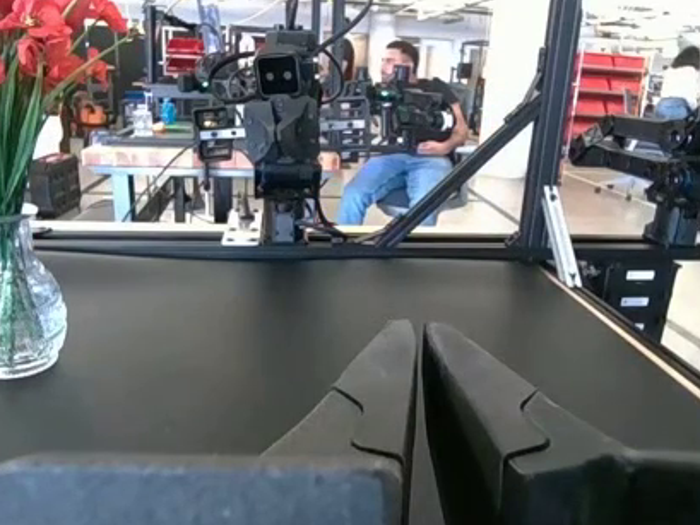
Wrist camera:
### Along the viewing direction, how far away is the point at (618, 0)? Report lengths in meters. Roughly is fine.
4.08 m or so.

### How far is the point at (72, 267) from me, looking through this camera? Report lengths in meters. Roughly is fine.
Close to 0.66 m.

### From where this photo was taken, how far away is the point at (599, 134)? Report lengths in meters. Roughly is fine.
0.86 m, roughly.

